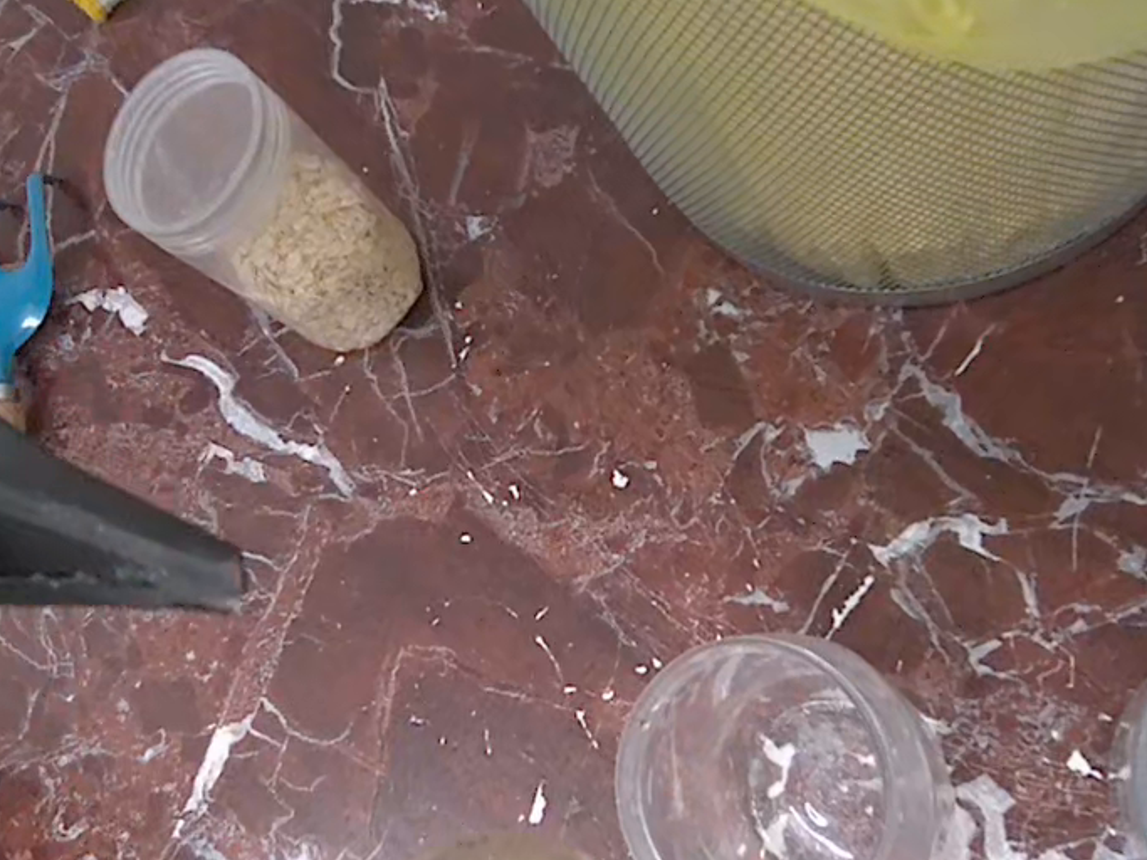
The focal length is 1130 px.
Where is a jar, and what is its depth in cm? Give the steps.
Pixel: (232, 188)
Endpoints: (130, 91), (384, 333)
Size in the image = √((384 − 130)² + (333 − 91)²) = 351 px
Physical size ≈ 12.6 cm
Depth = focal length × physical size ÷ size in the image = 1130 × 12.6 ÷ 351 = 40.6 cm
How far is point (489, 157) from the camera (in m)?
0.482
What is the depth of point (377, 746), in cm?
43.2
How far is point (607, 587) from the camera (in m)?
0.413
